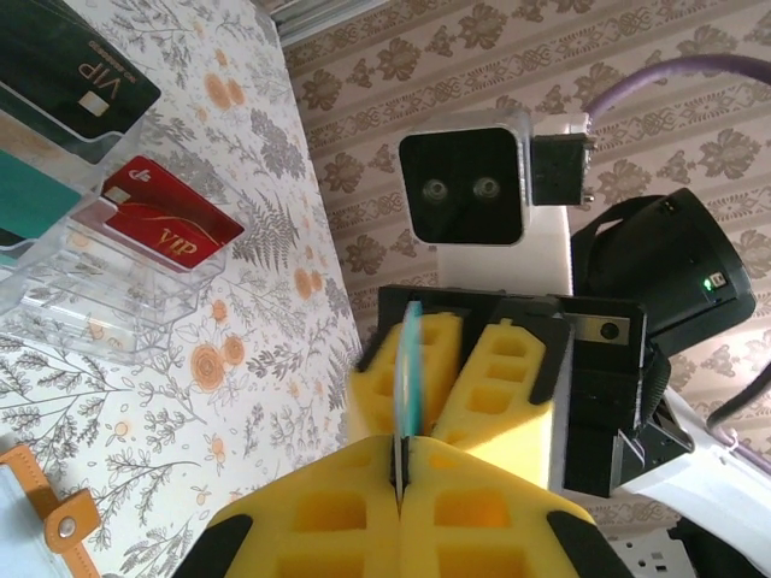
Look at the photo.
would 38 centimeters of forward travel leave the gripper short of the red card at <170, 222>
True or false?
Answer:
false
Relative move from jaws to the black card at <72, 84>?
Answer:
left: 15.3 centimeters; up: 6.3 centimeters; forward: 17.0 centimeters
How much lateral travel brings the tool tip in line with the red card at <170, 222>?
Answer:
left: 13.6 centimeters
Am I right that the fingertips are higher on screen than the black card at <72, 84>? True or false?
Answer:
false
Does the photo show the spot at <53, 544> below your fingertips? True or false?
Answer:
true
